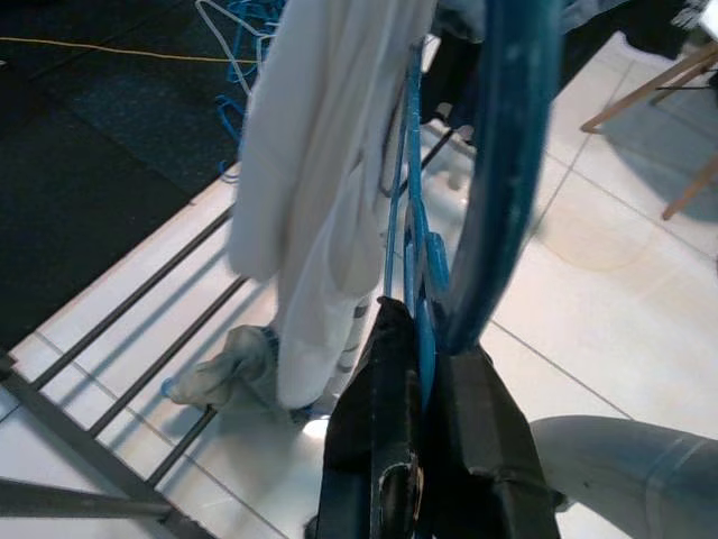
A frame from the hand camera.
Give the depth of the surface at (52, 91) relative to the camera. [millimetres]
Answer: 1017 mm
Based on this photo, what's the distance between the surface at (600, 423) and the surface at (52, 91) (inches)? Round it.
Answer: 48 in
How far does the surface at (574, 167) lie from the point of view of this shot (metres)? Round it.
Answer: 1.32 m
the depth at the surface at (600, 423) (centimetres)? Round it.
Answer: 42 cm
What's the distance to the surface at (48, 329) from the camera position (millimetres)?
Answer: 802 mm
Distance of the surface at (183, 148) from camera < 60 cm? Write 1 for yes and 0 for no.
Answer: 0
